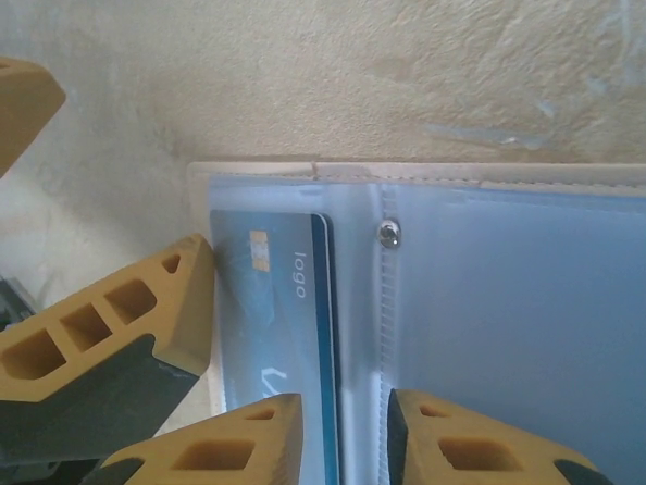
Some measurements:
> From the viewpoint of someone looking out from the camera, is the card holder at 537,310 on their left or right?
right
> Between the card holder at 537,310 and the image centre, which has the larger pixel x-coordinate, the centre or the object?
the object
